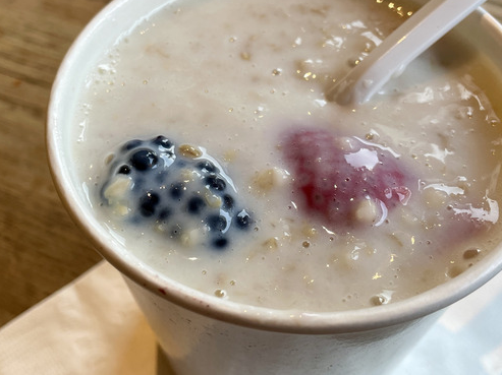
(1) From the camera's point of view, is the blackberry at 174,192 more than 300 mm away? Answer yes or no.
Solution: No.
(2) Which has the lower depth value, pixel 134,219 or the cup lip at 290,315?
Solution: The cup lip at 290,315.
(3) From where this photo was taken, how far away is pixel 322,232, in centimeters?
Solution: 17.3 cm.
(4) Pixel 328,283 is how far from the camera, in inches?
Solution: 6.5 in.
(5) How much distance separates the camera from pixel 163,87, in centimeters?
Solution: 20.0 cm.
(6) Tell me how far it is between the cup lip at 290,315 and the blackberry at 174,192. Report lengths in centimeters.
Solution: 3.7 cm.
